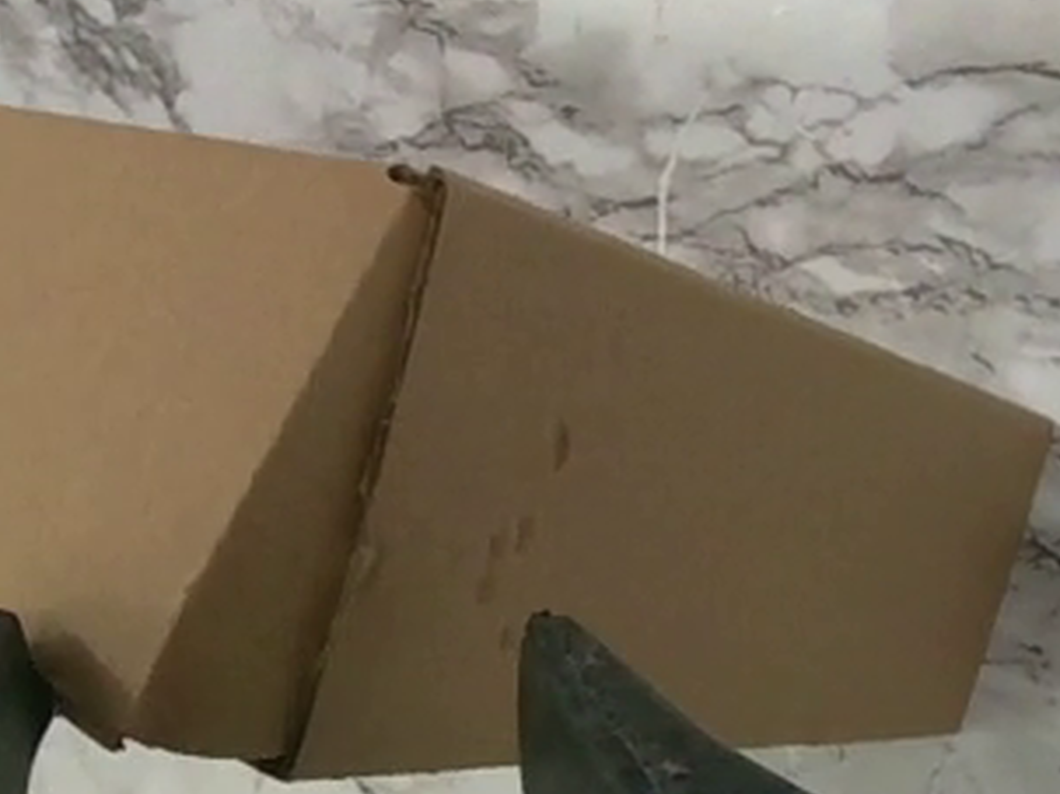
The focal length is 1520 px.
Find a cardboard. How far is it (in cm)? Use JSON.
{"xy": [239, 403], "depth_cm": 14.5}
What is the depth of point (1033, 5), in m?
0.29
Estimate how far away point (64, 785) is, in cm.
45.0
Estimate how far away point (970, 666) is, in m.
0.27
